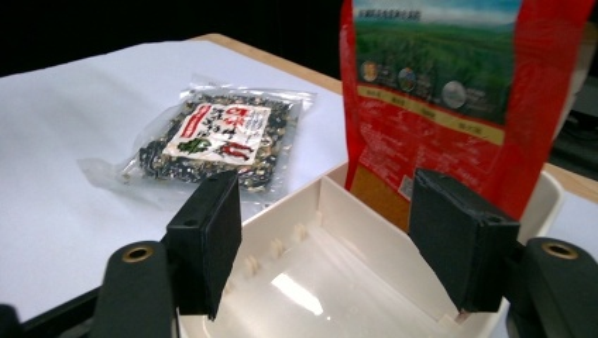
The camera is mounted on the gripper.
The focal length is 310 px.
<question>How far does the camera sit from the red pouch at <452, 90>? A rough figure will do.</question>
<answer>Approximately 6 inches</answer>
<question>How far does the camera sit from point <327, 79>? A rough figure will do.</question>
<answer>Approximately 22 inches</answer>
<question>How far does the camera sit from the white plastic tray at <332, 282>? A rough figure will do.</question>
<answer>Approximately 9 inches</answer>
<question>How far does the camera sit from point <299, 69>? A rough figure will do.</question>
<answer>Approximately 23 inches</answer>
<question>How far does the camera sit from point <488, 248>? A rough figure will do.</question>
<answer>Approximately 3 inches</answer>
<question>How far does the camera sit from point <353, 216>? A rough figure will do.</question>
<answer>Approximately 9 inches</answer>
